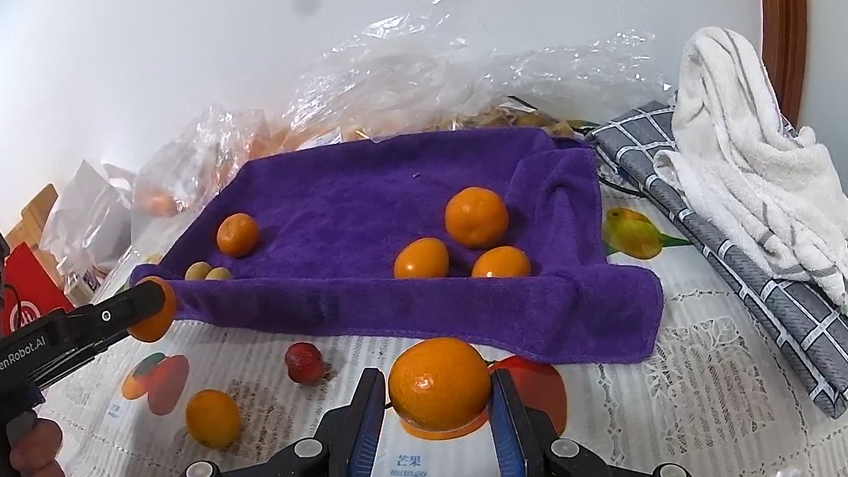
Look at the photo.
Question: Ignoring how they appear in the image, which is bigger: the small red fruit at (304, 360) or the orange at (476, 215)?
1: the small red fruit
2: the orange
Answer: 2

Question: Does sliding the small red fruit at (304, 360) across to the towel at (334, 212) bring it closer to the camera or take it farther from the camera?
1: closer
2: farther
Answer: 2

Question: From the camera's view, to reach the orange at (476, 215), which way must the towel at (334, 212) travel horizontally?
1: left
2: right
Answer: 2

